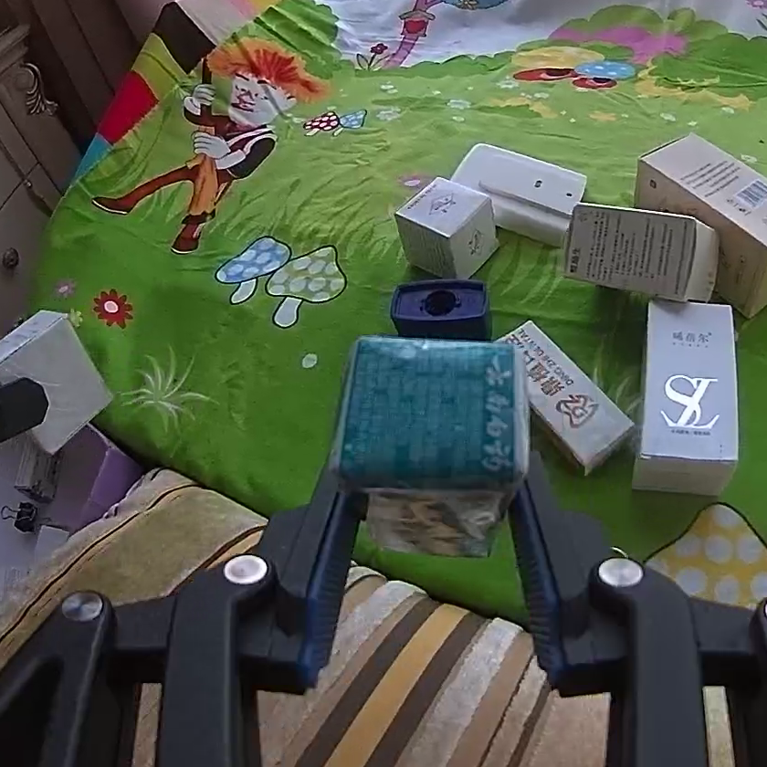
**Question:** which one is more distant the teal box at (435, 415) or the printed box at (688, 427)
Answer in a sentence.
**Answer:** Comparing the printed box at (688, 427) and the teal box at (435, 415), the more distant object is the printed box.

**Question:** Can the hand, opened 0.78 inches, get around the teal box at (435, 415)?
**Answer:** No

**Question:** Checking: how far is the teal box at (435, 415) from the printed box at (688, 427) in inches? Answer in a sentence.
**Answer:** Taking depth into account, the teal box at (435, 415) and the printed box at (688, 427) are 6.3 inches apart.

